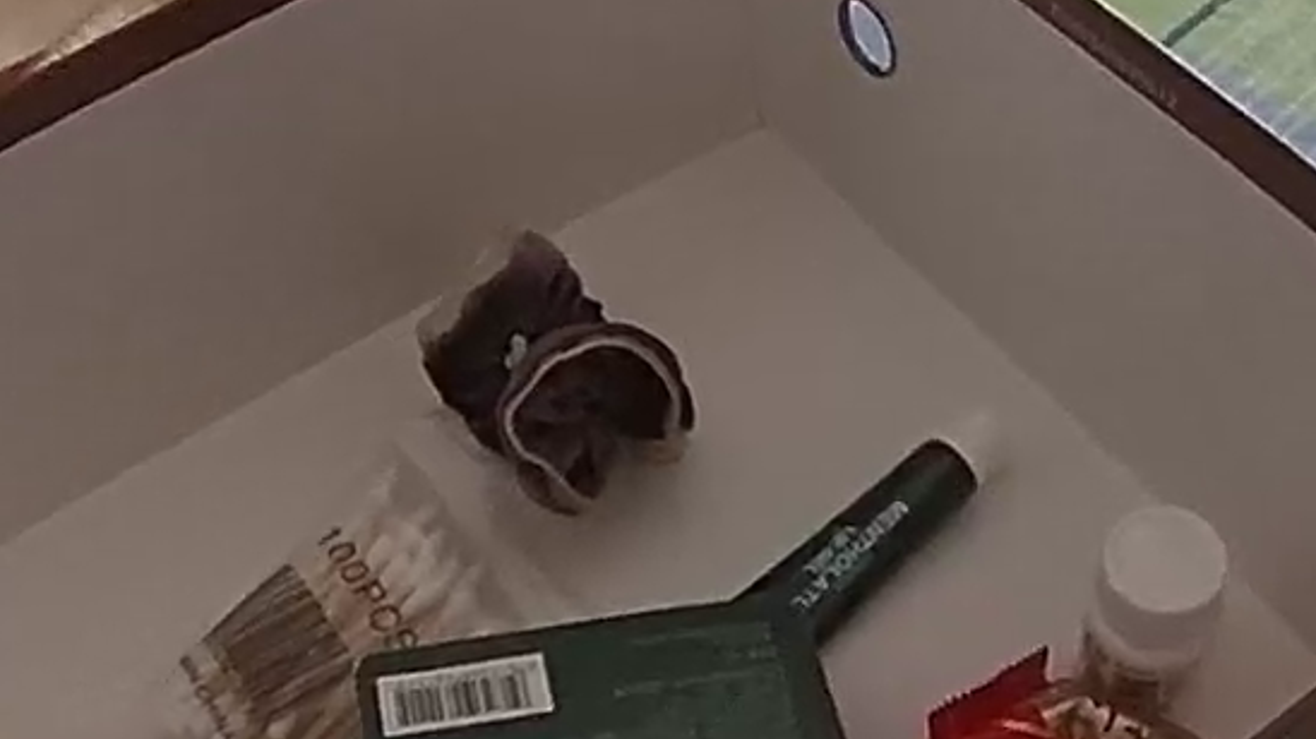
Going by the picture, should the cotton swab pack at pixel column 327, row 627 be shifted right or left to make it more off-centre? left
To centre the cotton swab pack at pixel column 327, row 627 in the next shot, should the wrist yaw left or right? left
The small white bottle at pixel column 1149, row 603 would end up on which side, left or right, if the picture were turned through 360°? right
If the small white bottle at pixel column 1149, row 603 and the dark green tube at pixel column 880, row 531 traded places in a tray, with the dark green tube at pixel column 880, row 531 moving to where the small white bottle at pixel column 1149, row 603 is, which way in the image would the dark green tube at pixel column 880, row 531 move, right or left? right
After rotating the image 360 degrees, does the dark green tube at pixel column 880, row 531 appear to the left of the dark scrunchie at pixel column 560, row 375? no
